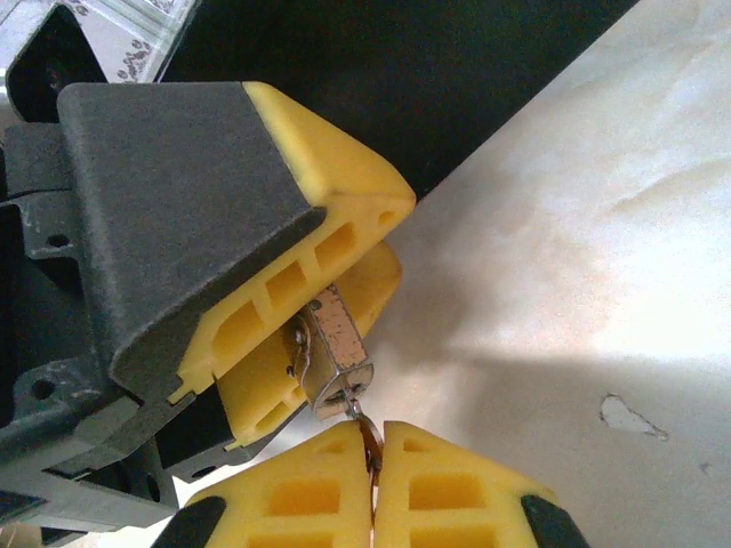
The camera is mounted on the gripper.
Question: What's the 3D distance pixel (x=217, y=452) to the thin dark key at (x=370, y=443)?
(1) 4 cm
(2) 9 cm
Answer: 1

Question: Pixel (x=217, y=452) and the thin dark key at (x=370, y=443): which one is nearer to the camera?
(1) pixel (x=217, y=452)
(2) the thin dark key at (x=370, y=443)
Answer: 2

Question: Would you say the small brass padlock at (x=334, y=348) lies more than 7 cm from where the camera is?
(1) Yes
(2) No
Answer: 1

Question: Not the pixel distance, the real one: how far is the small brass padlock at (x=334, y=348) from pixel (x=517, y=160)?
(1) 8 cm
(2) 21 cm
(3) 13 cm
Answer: 1

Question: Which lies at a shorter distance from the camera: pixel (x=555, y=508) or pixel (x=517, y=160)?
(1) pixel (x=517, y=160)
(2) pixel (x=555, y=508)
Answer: 2

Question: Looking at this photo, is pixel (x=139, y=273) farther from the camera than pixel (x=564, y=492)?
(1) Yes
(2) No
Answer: 2

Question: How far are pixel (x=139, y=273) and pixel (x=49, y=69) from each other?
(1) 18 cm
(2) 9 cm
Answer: 2

